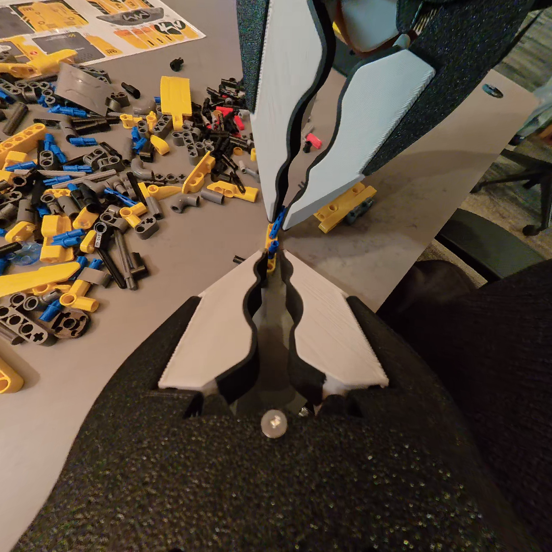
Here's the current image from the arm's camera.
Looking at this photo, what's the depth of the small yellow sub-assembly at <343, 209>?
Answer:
Looks like 18.8 cm.
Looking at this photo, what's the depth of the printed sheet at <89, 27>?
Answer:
Looks like 24.2 cm.
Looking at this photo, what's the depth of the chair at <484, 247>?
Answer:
Looks like 32.5 cm.
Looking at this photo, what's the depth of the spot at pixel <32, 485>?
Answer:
Looks like 10.0 cm.
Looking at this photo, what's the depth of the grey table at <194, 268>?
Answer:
Looks like 15.4 cm.
